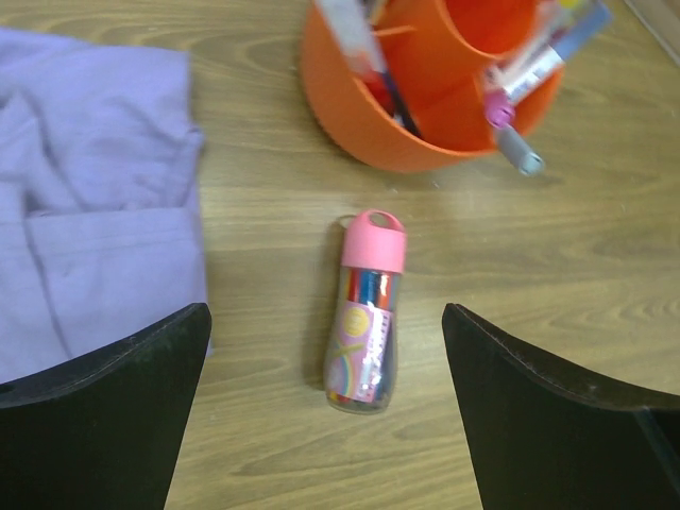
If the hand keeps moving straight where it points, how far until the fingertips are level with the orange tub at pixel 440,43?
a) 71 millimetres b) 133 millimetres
b
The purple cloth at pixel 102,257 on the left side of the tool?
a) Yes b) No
a
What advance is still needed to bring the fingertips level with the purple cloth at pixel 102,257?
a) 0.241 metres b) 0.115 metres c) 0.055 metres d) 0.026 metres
c
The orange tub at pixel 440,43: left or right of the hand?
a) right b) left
a
